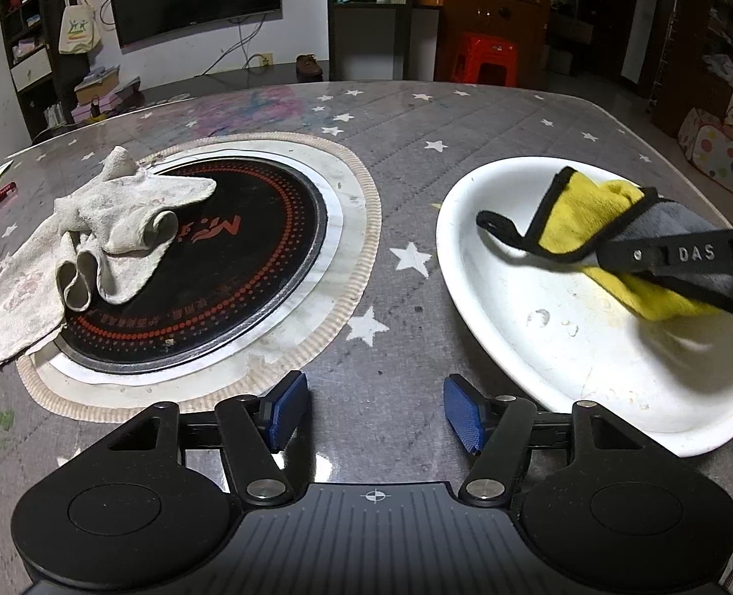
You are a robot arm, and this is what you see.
Q: Do you think the star-patterned tabletop at [403, 174] or the point at [169, 334] is closer to the camera? Use a full sentence.
A: Between the point at [169, 334] and the star-patterned tabletop at [403, 174], the nearer to the camera turns out to be the point at [169, 334].
Q: Point to the white bowl, then give the depth in inches.
A: [567, 343], 7.0 inches
Q: Seen from the camera, which is farther off, the point at [313, 212] or the point at [210, 25]? Use a full sentence.
A: Comparing how far the point at [313, 212] and the point at [210, 25] are from the camera, the farther is the point at [210, 25].
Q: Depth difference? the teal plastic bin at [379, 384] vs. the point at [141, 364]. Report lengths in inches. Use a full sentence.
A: There isn't a teal plastic bin in this view.
